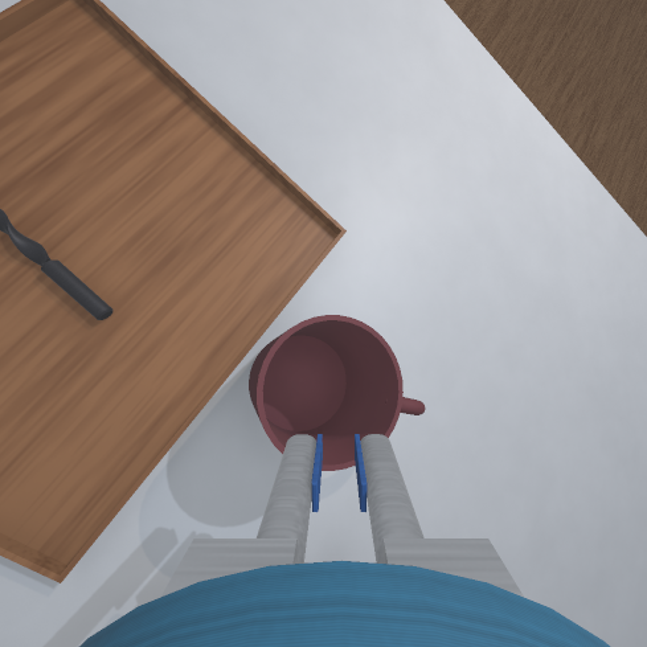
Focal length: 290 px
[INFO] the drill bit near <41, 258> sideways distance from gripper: left: 182 mm
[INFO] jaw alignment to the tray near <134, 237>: left: 142 mm, then up: 98 mm
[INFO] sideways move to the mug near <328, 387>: left: 7 mm
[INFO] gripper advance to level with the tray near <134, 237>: 101 mm
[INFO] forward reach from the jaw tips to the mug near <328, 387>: 118 mm
